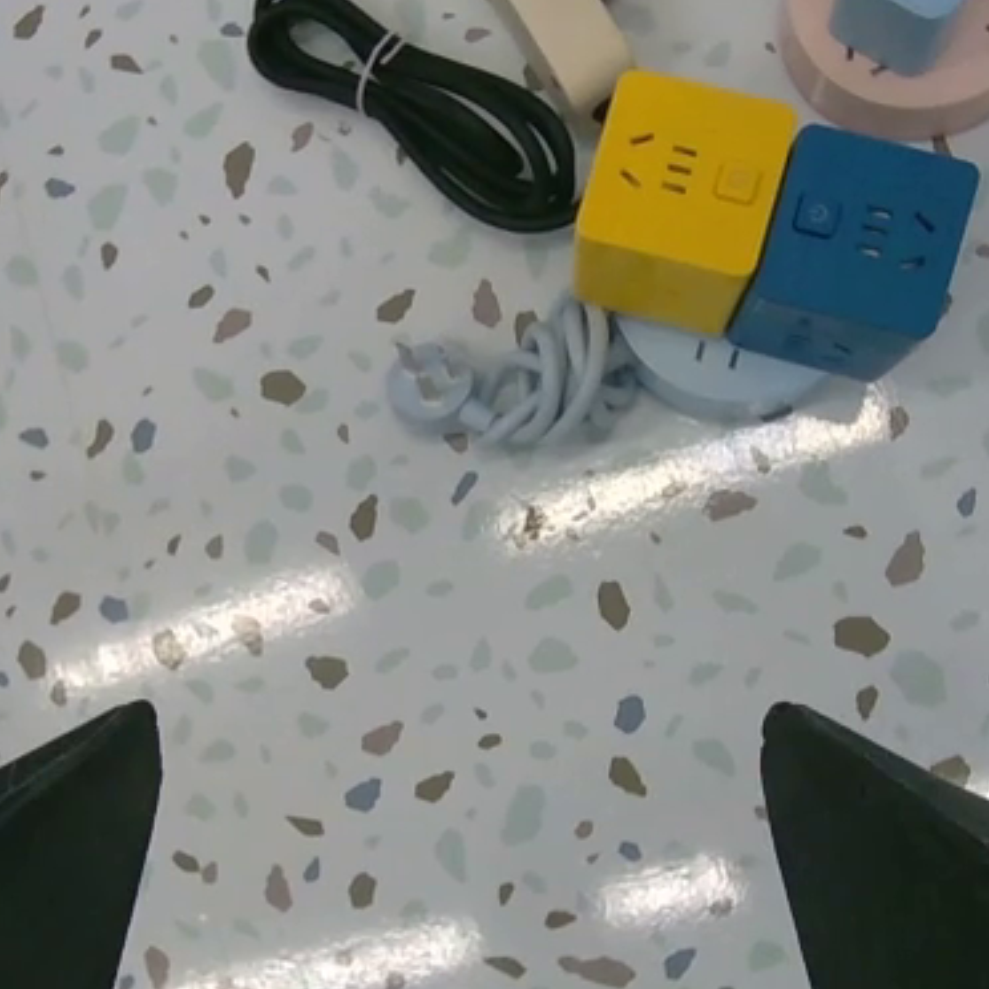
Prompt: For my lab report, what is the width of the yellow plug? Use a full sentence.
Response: Measured across, the yellow plug comes to 58 mm.

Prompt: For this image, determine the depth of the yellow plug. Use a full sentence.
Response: The yellow plug appears at a camera distance of 331 mm.

